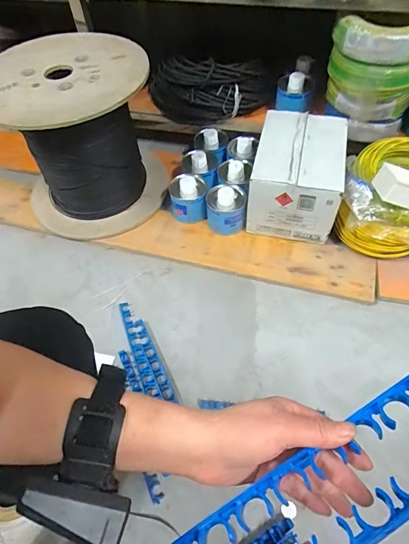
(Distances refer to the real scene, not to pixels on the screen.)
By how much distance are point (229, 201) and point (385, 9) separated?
1.667ft

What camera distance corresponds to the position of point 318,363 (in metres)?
0.767

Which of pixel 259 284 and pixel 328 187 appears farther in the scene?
pixel 259 284

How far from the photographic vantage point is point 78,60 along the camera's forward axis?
840 millimetres

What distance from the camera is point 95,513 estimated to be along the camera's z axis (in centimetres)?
23.6

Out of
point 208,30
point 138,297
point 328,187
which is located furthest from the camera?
point 208,30

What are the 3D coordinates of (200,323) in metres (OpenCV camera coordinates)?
(-0.010, 0.116, 0.826)

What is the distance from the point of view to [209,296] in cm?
85.1

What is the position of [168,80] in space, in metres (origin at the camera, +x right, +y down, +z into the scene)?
(-0.101, -0.536, 1.027)

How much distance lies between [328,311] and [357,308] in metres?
0.066

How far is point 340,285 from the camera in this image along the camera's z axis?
85.3 centimetres

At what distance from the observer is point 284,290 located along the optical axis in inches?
33.65

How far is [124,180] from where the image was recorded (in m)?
0.950

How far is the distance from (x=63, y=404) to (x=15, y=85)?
2.588 feet

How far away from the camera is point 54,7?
1224 millimetres

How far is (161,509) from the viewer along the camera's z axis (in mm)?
629

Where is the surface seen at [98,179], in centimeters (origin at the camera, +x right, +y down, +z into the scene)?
(-26.0, -22.9, 90.7)

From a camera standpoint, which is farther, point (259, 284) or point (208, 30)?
point (208, 30)

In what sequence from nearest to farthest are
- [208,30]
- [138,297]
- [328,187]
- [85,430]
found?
[85,430] < [328,187] < [138,297] < [208,30]

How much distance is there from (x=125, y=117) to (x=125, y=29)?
380 mm

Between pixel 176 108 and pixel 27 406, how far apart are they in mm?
1000

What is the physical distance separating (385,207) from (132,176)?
60.8cm

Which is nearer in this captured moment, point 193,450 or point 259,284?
point 193,450
